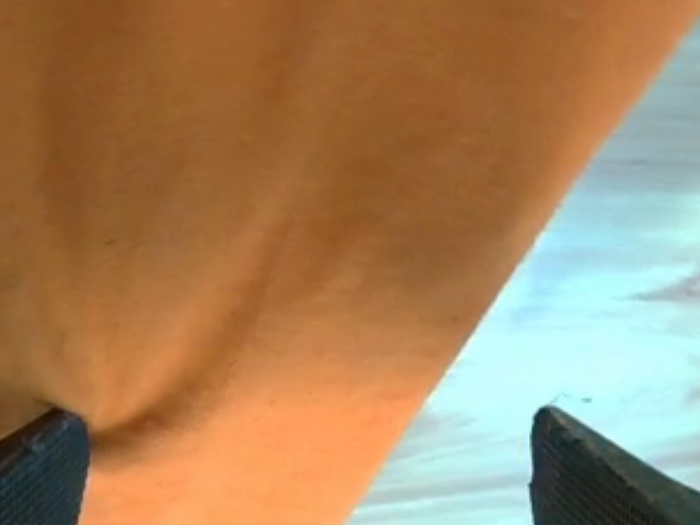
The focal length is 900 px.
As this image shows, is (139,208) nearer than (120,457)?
Yes

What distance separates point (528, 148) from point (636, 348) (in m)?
0.08

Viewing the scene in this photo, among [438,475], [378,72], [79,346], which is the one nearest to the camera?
[378,72]

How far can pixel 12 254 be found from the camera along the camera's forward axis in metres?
0.11

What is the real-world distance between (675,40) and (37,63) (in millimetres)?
79

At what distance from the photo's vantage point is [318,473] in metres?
0.17

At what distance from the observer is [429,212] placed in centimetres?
12.8

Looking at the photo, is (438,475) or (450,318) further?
(438,475)

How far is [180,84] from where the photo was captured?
0.332 ft

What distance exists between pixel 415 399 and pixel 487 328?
1.8cm

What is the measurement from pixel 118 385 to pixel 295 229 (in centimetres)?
4.0

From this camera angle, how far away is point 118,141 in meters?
0.10

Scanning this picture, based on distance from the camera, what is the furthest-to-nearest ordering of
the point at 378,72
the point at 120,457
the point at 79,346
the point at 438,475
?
the point at 438,475 > the point at 120,457 > the point at 79,346 > the point at 378,72

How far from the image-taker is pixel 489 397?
0.610ft

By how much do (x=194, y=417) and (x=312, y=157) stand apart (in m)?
0.05

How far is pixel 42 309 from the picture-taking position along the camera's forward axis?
12.2 cm

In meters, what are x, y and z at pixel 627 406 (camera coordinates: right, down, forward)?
(0.064, 0.033, 0.209)

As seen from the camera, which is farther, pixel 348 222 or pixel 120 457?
pixel 120 457

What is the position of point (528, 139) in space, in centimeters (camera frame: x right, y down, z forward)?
(2.4, -1.6, 12.3)

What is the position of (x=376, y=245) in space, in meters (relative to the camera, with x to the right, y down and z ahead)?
(0.004, -0.002, 0.130)

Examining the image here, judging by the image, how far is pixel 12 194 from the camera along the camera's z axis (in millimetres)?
106

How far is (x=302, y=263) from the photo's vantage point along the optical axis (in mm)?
128
